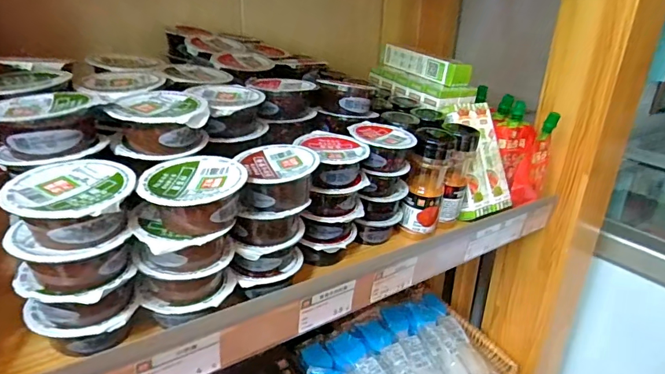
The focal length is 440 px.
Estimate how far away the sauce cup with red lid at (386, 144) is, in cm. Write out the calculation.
Opposite edges: (351, 136), (415, 136)
Physical size ≈ 6.7 cm
Size in pixels = 415 - 351 = 64 px
Depth = focal length × physical size / size in pixels = 440 × 6.7 / 64 = 46.1 cm
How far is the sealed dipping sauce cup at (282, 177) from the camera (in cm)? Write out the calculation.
Opposite edges: (234, 159), (319, 159)
Physical size ≈ 7.0 cm
Size in pixels = 319 - 234 = 85 px
Depth = focal length × physical size / size in pixels = 440 × 7.0 / 85 = 36.2 cm
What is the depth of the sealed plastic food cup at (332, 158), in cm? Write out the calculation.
Opposite edges: (293, 144), (365, 144)
Physical size ≈ 6.9 cm
Size in pixels = 365 - 293 = 72 px
Depth = focal length × physical size / size in pixels = 440 × 6.9 / 72 = 42.2 cm
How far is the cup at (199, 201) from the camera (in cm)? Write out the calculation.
Opposite edges: (137, 183), (245, 183)
Physical size ≈ 7.7 cm
Size in pixels = 245 - 137 = 108 px
Depth = focal length × physical size / size in pixels = 440 × 7.7 / 108 = 31.4 cm
